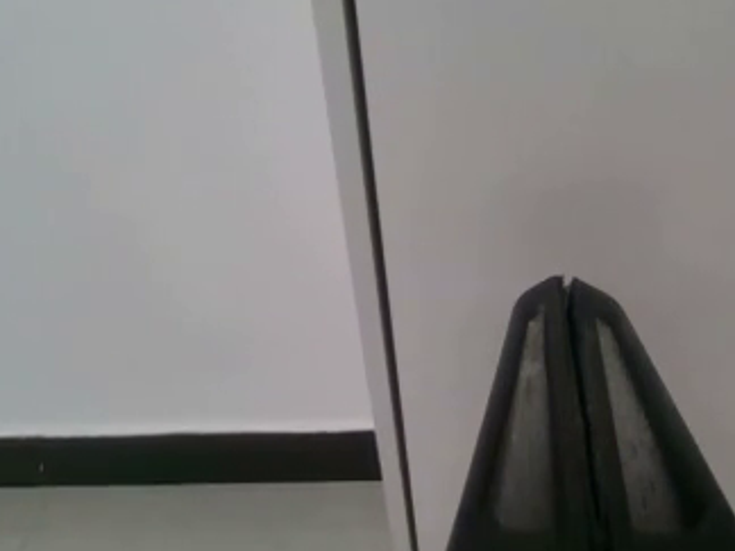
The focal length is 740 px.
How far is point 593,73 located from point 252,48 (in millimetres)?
378

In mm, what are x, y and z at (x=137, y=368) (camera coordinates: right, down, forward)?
(-224, 95, 788)

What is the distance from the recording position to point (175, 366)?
0.78m

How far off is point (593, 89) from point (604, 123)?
1.3 cm

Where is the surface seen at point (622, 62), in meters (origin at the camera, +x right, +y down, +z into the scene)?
(0.089, -0.075, 0.254)

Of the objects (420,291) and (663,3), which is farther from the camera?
(420,291)

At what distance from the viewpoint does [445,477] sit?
14.31 inches

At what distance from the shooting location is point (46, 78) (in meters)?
0.62

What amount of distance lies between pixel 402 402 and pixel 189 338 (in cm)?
46.3

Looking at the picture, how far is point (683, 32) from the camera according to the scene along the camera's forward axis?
0.25 meters

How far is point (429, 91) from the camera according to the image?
10.63 inches

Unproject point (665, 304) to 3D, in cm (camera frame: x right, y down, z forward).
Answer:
(12.3, 1.2, 29.2)

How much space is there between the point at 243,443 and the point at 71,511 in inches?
8.31

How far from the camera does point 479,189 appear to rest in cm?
28.8

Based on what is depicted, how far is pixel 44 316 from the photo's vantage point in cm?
76.1

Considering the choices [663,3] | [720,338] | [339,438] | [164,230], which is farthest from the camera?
[339,438]

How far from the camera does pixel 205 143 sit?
2.091ft

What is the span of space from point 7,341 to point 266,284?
0.27 meters

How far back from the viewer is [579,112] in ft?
0.87

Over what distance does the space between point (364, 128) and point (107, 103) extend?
0.40m

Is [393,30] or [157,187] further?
[157,187]

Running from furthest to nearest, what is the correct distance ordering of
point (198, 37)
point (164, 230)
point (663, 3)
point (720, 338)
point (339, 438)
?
1. point (339, 438)
2. point (164, 230)
3. point (198, 37)
4. point (720, 338)
5. point (663, 3)

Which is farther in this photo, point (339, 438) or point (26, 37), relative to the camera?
point (339, 438)
